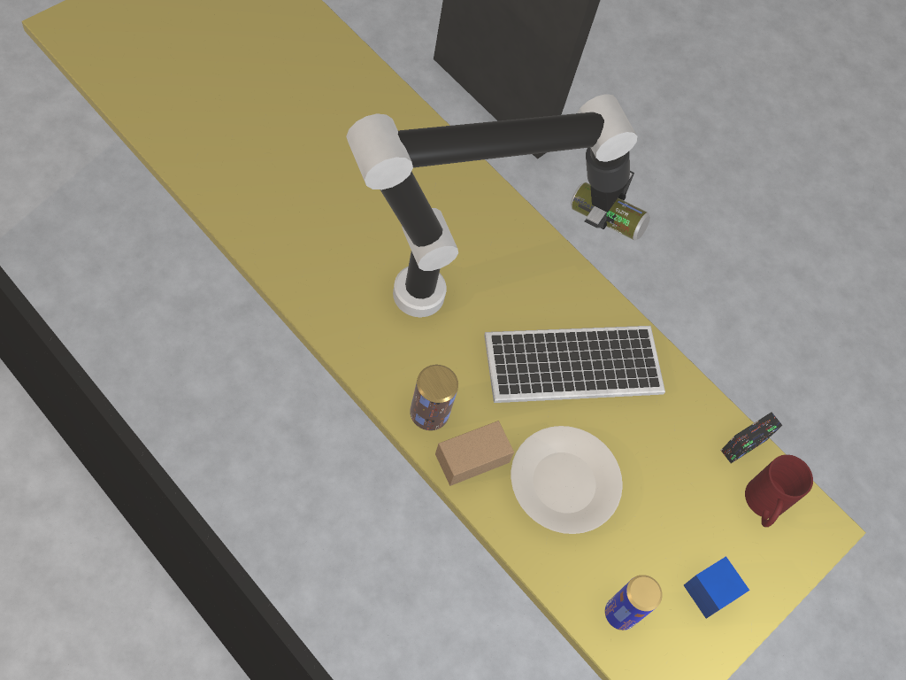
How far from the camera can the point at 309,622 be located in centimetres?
223.6

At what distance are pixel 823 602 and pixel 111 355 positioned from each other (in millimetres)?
1712

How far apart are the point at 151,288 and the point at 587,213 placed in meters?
1.17

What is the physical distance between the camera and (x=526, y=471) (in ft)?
5.73

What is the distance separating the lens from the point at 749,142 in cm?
299.8

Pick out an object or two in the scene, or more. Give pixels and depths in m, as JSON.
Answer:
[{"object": "plate", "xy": [566, 480], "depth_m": 1.754}, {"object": "can", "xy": [433, 397], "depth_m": 1.661}]

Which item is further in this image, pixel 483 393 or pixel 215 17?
pixel 215 17

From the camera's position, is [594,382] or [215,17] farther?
[215,17]

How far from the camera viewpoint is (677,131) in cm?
298.3

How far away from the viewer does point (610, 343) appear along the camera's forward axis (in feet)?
6.13

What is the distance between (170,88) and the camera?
2.02 metres

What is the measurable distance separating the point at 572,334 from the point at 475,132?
49.4 cm

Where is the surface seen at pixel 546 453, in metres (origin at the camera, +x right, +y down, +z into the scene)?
(0.155, 0.188, 1.769)

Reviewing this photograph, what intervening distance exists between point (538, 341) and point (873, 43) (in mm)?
2006

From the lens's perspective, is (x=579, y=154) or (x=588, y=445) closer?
(x=588, y=445)

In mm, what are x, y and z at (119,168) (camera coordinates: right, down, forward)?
(-841, -431, 2689)

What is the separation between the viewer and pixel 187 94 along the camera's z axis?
2.02 meters

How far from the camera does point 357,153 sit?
1.44 m
